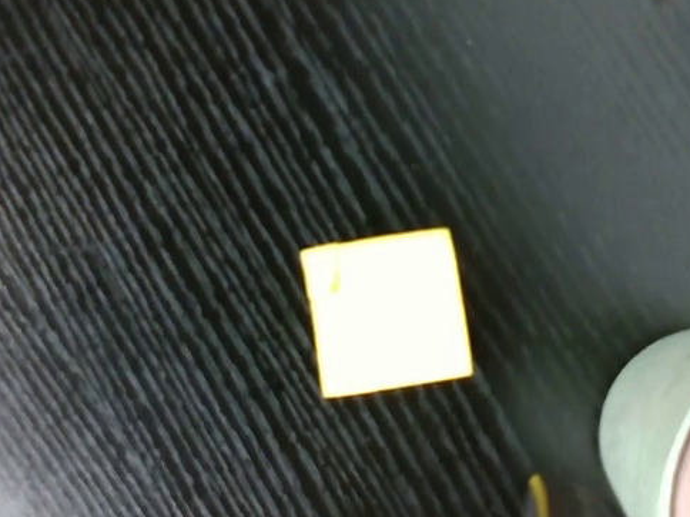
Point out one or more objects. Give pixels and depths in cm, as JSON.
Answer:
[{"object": "green cup", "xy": [642, 419], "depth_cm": 21.9}]

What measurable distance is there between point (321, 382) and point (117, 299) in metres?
0.067

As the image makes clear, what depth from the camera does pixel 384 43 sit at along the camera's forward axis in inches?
10.46

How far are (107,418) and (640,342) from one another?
6.48 inches

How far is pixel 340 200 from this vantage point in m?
0.265

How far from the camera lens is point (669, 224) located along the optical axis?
0.264 meters

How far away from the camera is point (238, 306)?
0.865 feet

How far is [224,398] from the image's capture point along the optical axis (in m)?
0.263

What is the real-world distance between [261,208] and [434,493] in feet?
0.337

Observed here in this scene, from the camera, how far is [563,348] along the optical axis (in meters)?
0.264

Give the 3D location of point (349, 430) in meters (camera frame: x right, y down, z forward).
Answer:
(0.002, 0.053, 0.263)

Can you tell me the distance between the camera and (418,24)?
266 millimetres

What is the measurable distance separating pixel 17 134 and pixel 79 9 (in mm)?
42

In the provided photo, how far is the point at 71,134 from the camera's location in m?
0.264

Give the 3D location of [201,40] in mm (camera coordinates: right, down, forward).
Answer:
(-43, -66, 265)
